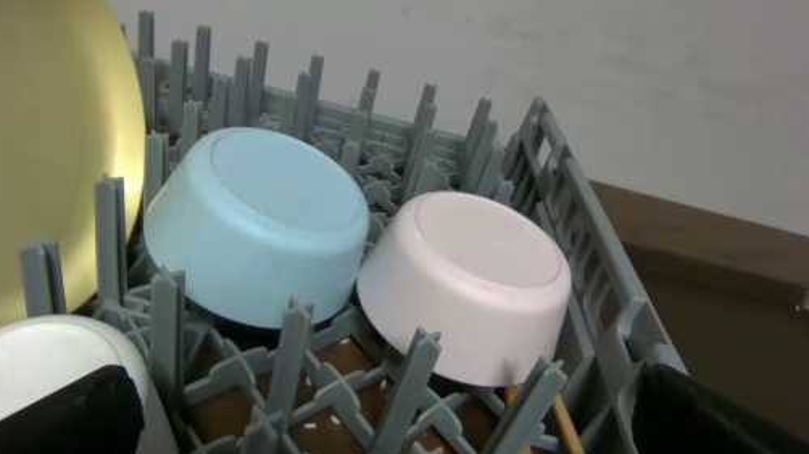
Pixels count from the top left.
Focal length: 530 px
**The gripper tips — how far from the white bowl at pixel (463, 276)? No need to be exact. Reply in plain English.**
The distance separating the white bowl at pixel (463, 276) from the fingertips is 0.15 m.

**Q: in the tool frame, how should the end effector translate to align with the yellow plate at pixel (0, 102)? No need to be exact. Reply in plain English.**
The sideways and vertical offset from the gripper's axis to the yellow plate is 0.18 m to the left and 0.01 m up.

**how far is the hand from the dish rack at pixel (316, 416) at the finger tips
No need to be exact. Reply in plain English.**
The dish rack lies roughly 0.19 m from the fingertips.

**how far forward along the approach axis is the yellow plate relative to the finger tips
No need to be exact. Reply in plain English.**
Along the tool axis, the yellow plate sits beyond the tool tip by 0.17 m.

